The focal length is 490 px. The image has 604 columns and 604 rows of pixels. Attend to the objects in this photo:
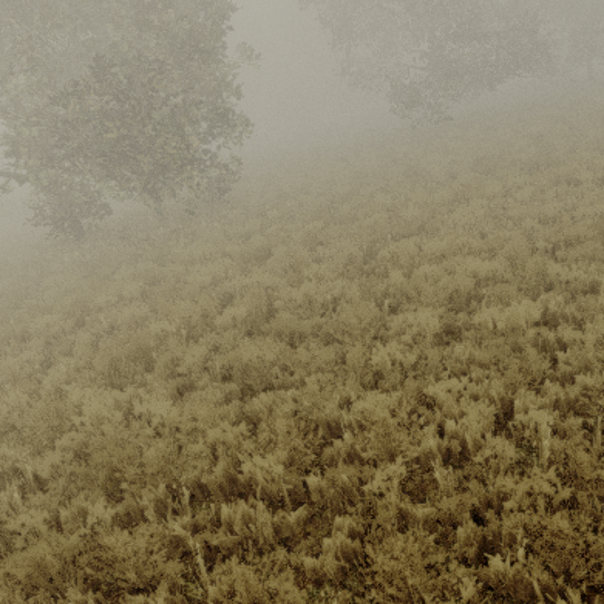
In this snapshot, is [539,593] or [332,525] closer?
[539,593]

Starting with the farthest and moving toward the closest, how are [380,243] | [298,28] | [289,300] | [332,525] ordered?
[298,28], [380,243], [289,300], [332,525]

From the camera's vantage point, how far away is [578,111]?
2387cm

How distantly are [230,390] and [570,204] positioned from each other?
893 cm

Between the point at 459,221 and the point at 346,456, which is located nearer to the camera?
the point at 346,456

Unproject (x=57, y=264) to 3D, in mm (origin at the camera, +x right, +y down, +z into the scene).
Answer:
(-7330, -1040, 15697)

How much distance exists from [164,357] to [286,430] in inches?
130

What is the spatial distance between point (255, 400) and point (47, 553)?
112 inches

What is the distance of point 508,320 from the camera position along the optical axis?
6.14 m

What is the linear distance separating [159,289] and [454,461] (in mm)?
8219

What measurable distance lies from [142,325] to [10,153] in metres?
10.1

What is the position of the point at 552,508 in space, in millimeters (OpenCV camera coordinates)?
(1971, 1636, 3651)

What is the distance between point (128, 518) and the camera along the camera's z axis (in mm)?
5065

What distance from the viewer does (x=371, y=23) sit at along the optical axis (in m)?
31.5

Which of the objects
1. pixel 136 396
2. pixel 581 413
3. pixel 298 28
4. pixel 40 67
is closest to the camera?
pixel 581 413

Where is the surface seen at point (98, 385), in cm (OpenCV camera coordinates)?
(-304, 129, 763)

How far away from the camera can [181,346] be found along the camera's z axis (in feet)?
25.2

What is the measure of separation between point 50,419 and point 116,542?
3521 mm

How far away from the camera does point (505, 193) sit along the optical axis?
13.2 m

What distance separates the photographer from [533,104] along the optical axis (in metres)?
30.2

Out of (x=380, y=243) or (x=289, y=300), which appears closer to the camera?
(x=289, y=300)

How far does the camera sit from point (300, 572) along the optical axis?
4.02 m
